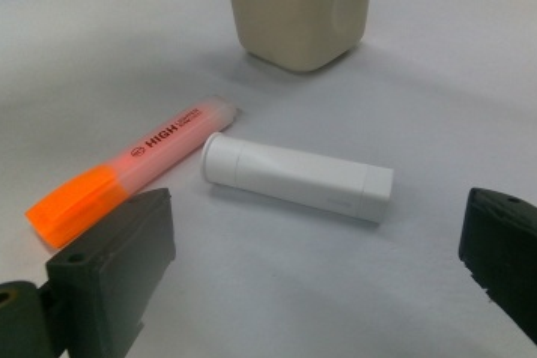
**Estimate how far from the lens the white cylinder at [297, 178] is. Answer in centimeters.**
~14.6 cm.

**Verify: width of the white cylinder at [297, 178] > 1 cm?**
Yes.

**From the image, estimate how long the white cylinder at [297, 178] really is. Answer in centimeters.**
~8.6 cm.

